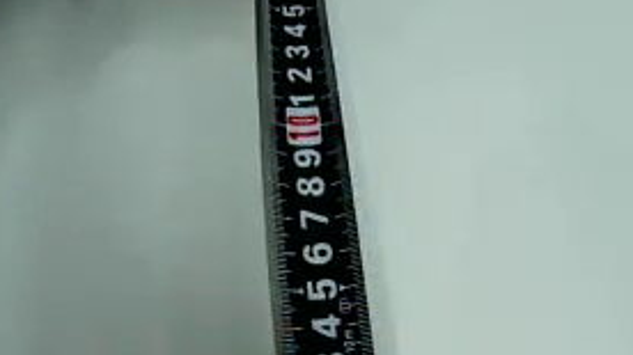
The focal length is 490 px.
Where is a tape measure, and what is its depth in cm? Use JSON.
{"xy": [319, 287], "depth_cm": 12.0}
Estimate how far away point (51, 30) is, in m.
0.184
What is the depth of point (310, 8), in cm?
15.7
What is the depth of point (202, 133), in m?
0.160
